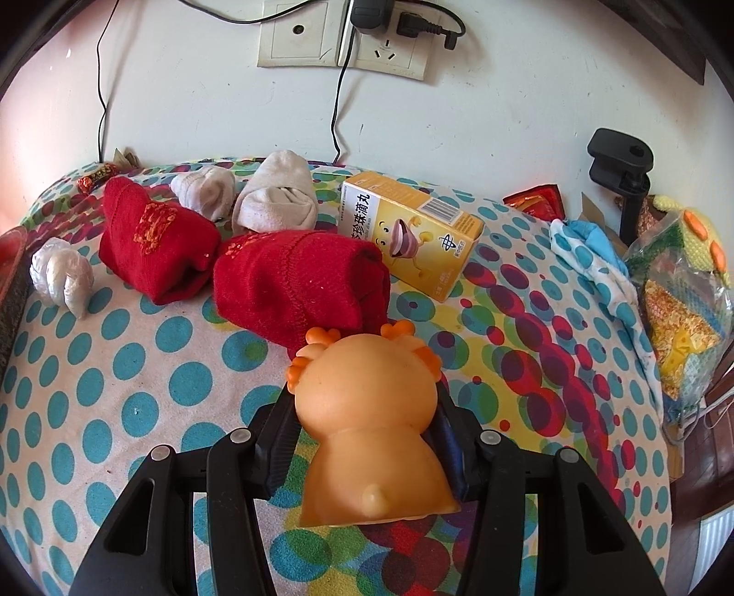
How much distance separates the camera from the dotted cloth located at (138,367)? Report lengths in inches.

4.5

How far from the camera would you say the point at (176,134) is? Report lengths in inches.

9.5

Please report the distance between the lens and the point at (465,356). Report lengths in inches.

5.9

